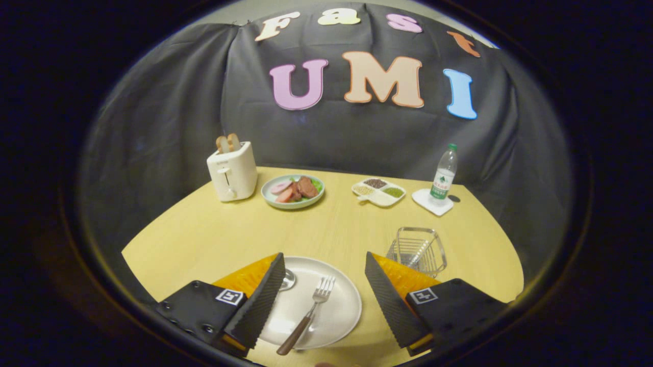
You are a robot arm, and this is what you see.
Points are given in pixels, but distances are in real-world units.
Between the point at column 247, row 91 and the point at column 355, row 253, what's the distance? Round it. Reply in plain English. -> Roughly 0.90 metres in a straight line.
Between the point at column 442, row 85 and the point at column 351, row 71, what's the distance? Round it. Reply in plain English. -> Roughly 0.39 metres in a straight line.
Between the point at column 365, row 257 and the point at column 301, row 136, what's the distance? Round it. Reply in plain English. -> Roughly 0.63 metres in a straight line.
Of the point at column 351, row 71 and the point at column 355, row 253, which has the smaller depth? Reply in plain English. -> Going with the point at column 355, row 253.
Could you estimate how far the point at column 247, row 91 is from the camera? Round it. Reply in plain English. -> Roughly 0.62 metres from the viewpoint.
